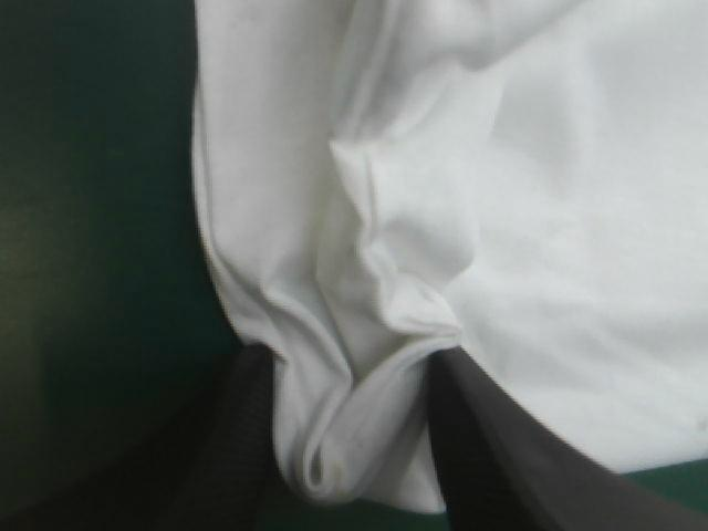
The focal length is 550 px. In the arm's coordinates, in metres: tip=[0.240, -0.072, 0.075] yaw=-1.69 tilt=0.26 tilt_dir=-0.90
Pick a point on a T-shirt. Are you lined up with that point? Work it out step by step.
T-shirt: at (553, 221)
Spot straight below the gripper: (356, 381)
Offset right in the picture ~ 0.045 m
Offset up in the picture ~ 0.033 m
Picture right, in the arm's axes = (cos(yaw), sin(yaw)) = (cos(-1.69), sin(-1.69)) = (-0.119, -0.993)
Picture up, in the arm's axes = (-sin(yaw), cos(yaw)) = (0.993, -0.119)
Move = offset right * picture right + offset up * picture up = 0.045 * (-0.119, -0.993) + 0.033 * (0.993, -0.119) = (0.027, -0.049) m
Goal = tip + move = (0.240, -0.072) + (0.027, -0.049) = (0.267, -0.121) m
Length of the move = sqrt(0.027**2 + (-0.049)**2) = 0.056 m
Lined up (within 0.02 m)? 0.056 >= 0.02, so no
